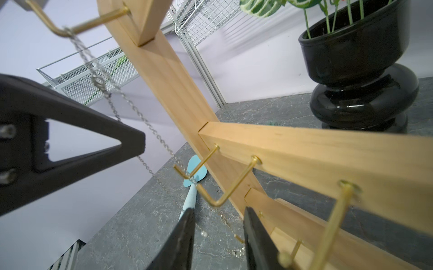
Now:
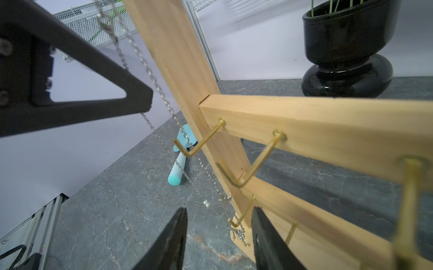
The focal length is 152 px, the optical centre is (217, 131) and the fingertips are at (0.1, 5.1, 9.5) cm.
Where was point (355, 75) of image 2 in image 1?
[372, 91]
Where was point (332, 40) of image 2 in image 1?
[336, 60]
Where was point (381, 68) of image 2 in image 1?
[402, 79]
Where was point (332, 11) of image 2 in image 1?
[330, 30]
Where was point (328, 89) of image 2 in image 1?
[341, 109]
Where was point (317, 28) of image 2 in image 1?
[316, 50]
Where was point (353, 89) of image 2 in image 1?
[371, 107]
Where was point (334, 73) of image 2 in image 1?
[346, 92]
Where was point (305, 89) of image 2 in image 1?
[314, 109]
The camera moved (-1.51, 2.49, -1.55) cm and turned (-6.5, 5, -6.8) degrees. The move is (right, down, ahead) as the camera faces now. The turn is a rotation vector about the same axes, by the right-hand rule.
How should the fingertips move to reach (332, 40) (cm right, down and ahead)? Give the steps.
Same point in image 1: (336, 60)
Lens distortion: small, but non-square pixels can throw off triangulation
Estimated depth ≈ 17.1 cm
Right of the camera ≈ 13.0 cm
Down from the camera ≈ -9.5 cm
Offset = (right, down, depth) - fingertips = (13.0, -9.5, 17.1) - (0.1, 5.1, 9.5) = (12.9, -14.6, 7.6) cm
If I closed now, would that point be between the fingertips? no
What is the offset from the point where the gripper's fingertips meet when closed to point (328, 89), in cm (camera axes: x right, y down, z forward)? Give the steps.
Same point in image 1: (341, 109)
Lens distortion: small, but non-square pixels can throw off triangulation
Estimated depth ≈ 20.8 cm
Right of the camera ≈ 15.2 cm
Down from the camera ≈ -5.3 cm
Offset = (right, down, depth) - fingertips = (15.2, -5.3, 20.8) - (0.1, 5.1, 9.5) = (15.1, -10.4, 11.3) cm
If I closed now, would that point be between the fingertips? no
